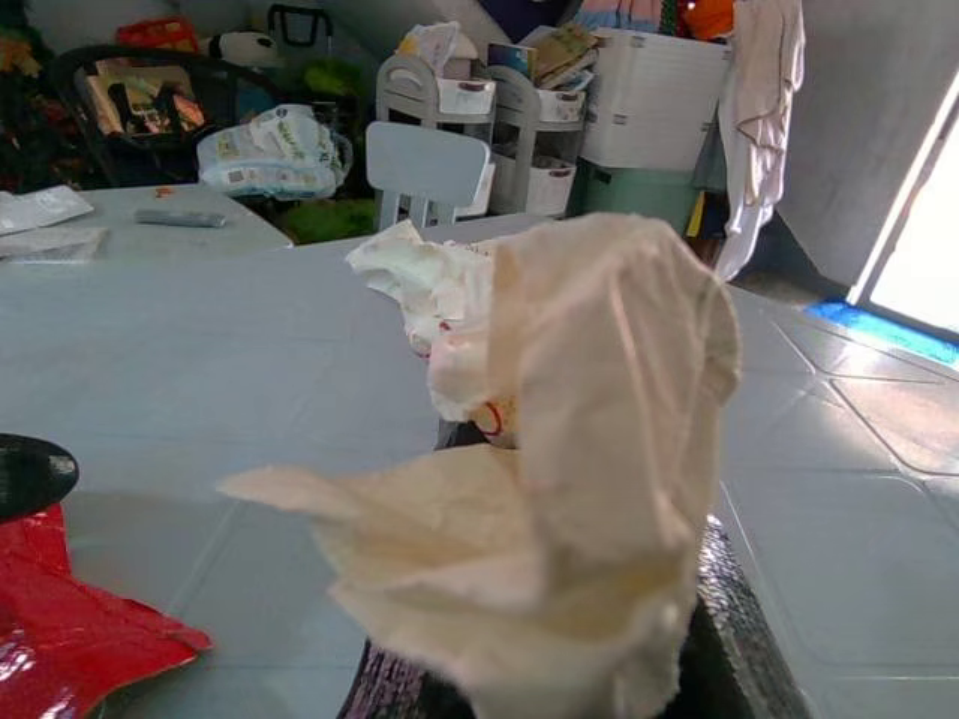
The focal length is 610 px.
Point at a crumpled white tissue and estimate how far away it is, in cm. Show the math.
Pixel: (555, 451)
Opposite edges: (432, 669), (517, 234)
Span in pixels = √((517 - 432)² + (669 - 234)²) = 443 px
Actual span ≈ 5.2 cm
Depth = focal length × actual span / span in pixels = 610 × 5.2 / 443 = 7.2 cm
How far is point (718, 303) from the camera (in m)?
0.08
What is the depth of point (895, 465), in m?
0.34
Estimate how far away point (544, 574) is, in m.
0.07
